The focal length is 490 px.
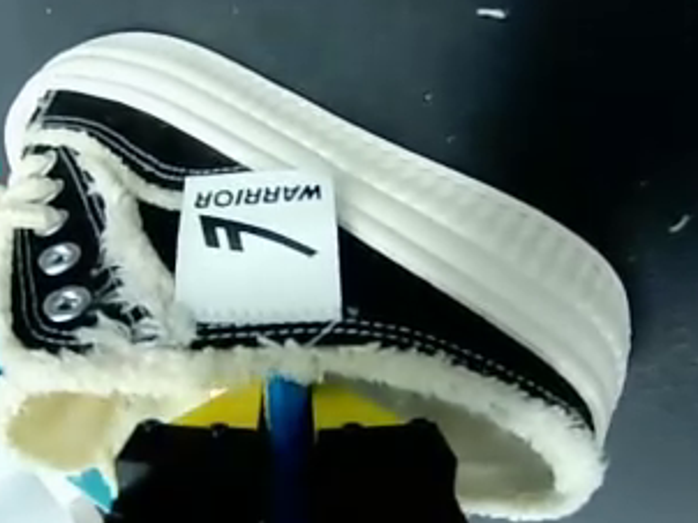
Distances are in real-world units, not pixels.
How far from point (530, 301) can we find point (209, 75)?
0.367 feet

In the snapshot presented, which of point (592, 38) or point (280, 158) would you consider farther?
point (280, 158)

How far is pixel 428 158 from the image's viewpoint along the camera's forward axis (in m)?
0.126

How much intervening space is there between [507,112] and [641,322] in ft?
0.229

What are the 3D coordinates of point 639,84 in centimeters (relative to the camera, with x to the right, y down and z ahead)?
(6.2, -3.4, 8.4)

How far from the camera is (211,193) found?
112 millimetres

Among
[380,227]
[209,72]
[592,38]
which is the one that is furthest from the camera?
[209,72]

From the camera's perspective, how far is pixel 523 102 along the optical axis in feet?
0.336

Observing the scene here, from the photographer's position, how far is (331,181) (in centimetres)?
11.6

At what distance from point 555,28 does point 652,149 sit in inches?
1.34

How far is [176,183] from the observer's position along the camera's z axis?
12.1cm

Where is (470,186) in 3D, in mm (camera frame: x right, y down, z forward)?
(31, -18, 118)

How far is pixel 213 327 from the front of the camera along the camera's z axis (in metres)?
0.093

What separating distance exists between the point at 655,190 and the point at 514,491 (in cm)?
7.6

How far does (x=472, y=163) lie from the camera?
0.120m

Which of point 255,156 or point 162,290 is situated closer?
point 162,290

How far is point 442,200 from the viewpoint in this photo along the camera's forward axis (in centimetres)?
11.4

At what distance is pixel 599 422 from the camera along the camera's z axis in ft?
0.319

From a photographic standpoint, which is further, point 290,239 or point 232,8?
point 232,8

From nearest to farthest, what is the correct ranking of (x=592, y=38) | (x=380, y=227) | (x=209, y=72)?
1. (x=592, y=38)
2. (x=380, y=227)
3. (x=209, y=72)

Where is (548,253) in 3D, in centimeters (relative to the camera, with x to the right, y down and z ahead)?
(4.5, -0.1, 10.3)

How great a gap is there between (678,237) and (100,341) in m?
0.130

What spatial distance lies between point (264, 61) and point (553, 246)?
0.098m
